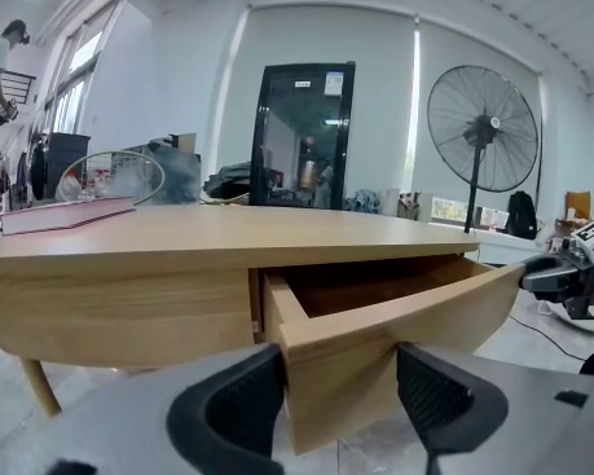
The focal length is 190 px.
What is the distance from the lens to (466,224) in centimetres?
91.7

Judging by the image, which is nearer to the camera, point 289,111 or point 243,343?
point 243,343

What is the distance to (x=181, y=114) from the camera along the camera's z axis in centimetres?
159.1

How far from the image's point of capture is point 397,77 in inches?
54.15

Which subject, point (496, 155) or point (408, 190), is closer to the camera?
point (496, 155)

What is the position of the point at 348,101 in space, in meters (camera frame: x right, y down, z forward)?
(0.176, -0.528, 0.654)

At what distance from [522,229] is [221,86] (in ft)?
10.894

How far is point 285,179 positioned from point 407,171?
1334mm

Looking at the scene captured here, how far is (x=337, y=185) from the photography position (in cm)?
72.6

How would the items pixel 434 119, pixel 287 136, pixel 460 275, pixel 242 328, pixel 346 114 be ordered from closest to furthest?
1. pixel 242 328
2. pixel 460 275
3. pixel 346 114
4. pixel 287 136
5. pixel 434 119

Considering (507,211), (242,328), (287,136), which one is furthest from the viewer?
(507,211)

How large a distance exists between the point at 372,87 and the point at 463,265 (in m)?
1.885

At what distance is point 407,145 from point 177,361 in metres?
1.977

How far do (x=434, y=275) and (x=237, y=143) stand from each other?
74.18 inches

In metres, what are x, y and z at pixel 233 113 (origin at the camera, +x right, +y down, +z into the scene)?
(-0.626, -1.146, 1.685)

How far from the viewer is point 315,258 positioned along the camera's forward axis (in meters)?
0.154

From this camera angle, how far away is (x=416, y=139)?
146.7 cm

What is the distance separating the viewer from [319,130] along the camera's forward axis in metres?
0.708

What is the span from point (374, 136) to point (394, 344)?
184.8 cm

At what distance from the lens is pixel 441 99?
80.9cm

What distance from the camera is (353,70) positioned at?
0.624 meters

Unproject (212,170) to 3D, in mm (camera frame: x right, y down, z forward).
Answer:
(-787, -616, 1767)

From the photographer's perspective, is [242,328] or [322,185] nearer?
[242,328]
